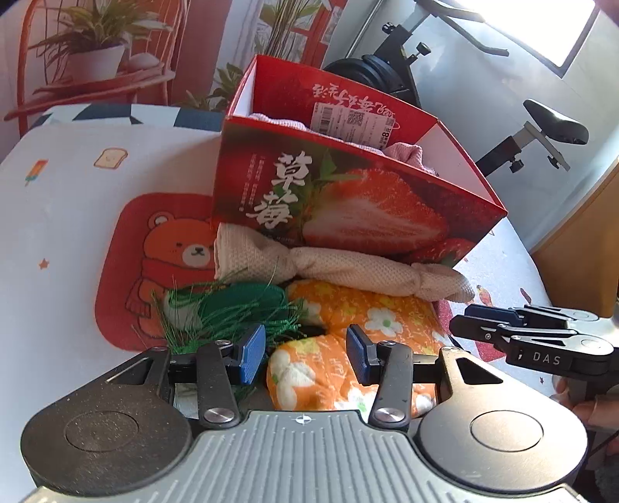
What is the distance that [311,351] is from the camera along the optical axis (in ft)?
0.628

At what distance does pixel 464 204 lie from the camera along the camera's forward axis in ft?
0.841

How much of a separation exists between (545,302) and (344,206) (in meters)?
0.510

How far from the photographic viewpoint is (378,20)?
101.1cm

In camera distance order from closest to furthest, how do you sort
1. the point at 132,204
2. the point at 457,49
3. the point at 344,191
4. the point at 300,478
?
the point at 300,478 < the point at 344,191 < the point at 132,204 < the point at 457,49

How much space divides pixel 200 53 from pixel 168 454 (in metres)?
0.828

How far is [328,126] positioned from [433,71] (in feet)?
3.399

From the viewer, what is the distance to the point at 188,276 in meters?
0.246

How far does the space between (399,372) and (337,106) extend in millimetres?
404

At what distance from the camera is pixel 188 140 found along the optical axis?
360 mm

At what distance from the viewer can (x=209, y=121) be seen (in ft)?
1.352

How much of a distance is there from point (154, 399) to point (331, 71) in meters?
1.351

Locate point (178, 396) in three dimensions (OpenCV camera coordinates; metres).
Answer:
(-0.093, 0.099, 0.183)

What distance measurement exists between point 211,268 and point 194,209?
79 millimetres

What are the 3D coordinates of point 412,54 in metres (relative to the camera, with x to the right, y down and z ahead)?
(0.403, -0.765, 0.815)

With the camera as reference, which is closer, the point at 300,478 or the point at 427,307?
the point at 300,478

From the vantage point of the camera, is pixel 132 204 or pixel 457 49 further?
pixel 457 49

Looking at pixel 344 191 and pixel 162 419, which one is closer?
pixel 162 419

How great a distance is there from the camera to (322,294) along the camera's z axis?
25.2cm

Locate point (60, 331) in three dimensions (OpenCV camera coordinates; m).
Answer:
(-0.202, 0.058, 0.171)

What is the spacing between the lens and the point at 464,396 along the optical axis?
6.3 centimetres

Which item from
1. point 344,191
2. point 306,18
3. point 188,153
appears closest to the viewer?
point 344,191

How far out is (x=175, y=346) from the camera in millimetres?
201
